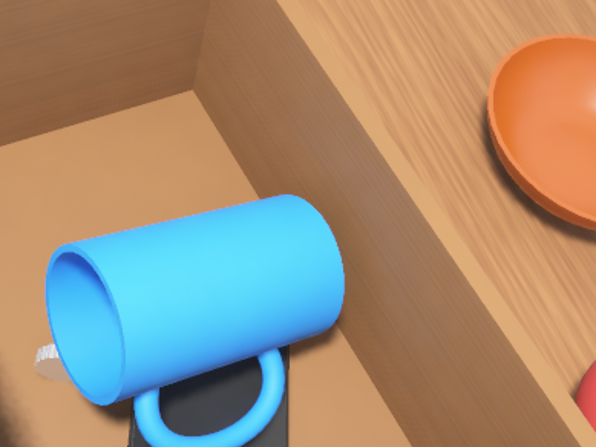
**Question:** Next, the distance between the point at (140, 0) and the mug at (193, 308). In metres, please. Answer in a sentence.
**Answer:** As the crow flies, the point at (140, 0) to the mug at (193, 308) is 0.164 m.

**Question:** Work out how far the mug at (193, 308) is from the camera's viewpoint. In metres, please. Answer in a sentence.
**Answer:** Along the camera's viewing axis, the mug at (193, 308) is 0.430 m out.

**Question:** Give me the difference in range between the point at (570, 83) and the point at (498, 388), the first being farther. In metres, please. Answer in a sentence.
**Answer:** The point at (570, 83) is more remote from the camera than the point at (498, 388) by 0.216 m.

